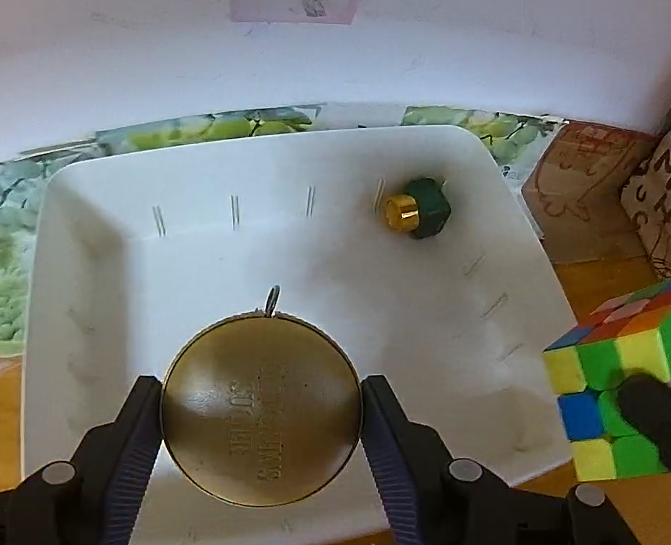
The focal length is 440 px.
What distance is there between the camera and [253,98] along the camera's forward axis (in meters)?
0.27

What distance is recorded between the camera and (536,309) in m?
0.28

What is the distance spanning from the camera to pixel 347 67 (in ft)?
0.87

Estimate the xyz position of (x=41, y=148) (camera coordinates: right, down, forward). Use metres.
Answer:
(-0.197, -0.087, 0.244)

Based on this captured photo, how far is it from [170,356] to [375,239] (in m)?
0.19

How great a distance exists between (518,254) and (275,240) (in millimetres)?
184

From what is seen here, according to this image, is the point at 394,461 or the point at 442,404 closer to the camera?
the point at 394,461

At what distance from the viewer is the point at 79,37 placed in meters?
0.19

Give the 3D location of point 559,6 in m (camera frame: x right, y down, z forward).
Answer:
(0.167, -0.183, 0.243)

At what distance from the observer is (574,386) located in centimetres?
16.2

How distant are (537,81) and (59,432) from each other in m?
0.41

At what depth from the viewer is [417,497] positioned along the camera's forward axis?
0.07 meters

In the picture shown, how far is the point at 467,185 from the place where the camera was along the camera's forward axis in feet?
1.11

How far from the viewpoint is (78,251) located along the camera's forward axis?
275 millimetres

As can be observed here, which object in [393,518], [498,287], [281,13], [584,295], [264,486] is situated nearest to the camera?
[393,518]

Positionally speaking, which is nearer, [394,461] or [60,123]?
[394,461]

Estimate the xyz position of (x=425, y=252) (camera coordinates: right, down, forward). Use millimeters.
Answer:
(75, -17, 363)

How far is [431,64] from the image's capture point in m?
0.27

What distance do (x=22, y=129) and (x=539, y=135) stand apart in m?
0.41

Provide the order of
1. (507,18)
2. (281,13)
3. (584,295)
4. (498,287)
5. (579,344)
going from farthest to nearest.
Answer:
1. (584,295)
2. (498,287)
3. (507,18)
4. (281,13)
5. (579,344)

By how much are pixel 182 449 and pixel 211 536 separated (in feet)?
0.56

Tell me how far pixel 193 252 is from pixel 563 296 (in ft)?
0.87

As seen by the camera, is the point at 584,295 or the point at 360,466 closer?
the point at 360,466
